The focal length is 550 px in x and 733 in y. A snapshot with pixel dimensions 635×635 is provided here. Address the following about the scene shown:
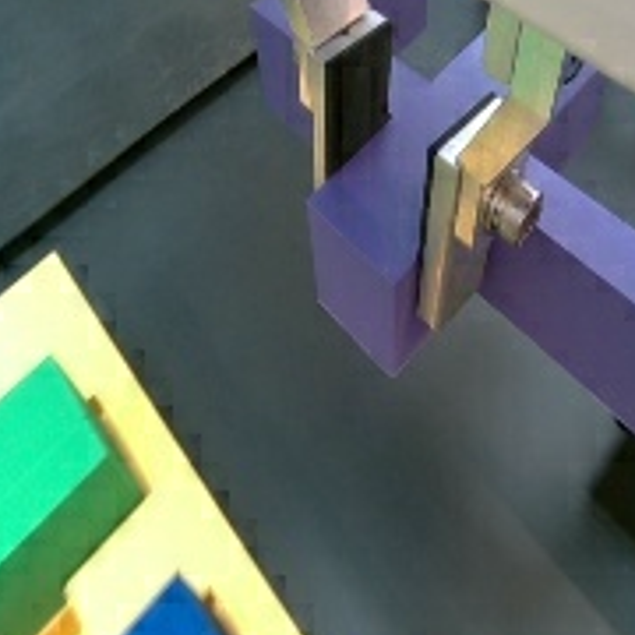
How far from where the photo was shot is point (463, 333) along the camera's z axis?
0.862 ft

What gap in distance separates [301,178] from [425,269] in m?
0.195

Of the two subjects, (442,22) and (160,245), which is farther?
(442,22)

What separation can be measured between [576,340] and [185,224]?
0.744ft

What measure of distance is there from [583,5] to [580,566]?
0.194m

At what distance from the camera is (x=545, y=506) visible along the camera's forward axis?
0.222 m

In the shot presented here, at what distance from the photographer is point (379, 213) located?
0.146m

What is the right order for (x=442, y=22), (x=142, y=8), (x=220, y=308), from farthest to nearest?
(x=442, y=22), (x=142, y=8), (x=220, y=308)

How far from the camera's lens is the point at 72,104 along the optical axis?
0.319 meters

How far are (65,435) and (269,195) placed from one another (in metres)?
0.174

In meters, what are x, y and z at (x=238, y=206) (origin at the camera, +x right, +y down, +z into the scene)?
(-0.044, -0.046, 0.316)

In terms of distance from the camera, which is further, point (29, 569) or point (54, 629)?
point (54, 629)

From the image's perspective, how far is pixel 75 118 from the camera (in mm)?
320

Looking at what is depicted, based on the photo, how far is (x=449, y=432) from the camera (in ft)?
0.794

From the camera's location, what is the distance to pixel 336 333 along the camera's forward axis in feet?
0.891

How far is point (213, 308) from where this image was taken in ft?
0.942

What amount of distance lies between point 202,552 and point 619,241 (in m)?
0.139

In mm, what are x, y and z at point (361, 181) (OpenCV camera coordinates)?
(12, -28, 152)

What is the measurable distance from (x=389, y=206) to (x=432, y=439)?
118 millimetres

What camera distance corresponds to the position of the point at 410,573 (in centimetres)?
21.7

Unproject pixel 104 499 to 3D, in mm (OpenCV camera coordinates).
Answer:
(-65, 42, 173)

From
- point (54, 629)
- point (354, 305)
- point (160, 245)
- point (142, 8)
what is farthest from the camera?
point (142, 8)
